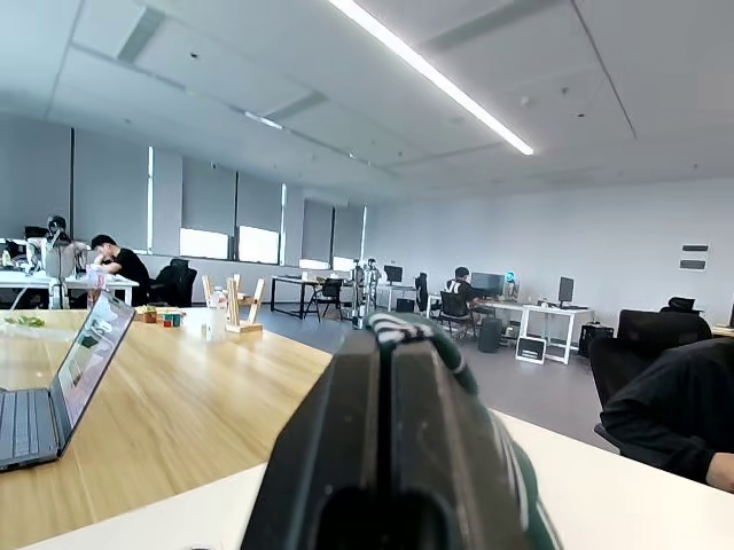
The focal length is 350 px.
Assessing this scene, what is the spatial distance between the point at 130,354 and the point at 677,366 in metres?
1.35

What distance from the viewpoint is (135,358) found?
876 millimetres

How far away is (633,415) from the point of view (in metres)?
0.83

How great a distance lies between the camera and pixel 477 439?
0.207 ft

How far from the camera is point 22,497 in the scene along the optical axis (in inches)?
14.74

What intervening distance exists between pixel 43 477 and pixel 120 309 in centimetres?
25.9

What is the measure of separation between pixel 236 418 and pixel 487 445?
63.4 centimetres

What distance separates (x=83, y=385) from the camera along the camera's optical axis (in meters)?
0.53

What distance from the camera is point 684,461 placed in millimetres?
710

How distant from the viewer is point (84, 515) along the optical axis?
0.37 meters

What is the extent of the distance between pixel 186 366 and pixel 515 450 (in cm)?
92.2

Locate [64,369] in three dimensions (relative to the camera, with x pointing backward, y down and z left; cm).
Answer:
(-61.4, 12.6, 55.2)

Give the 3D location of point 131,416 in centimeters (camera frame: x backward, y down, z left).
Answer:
(-58.3, 19.8, 41.0)

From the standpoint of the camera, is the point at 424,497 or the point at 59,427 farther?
the point at 59,427

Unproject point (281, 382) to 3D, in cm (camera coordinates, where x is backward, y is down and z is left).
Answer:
(-82.3, 19.9, 22.3)

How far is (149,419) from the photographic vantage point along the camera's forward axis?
580 mm

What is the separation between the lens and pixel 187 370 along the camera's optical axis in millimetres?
827

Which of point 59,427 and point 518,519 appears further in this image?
point 59,427
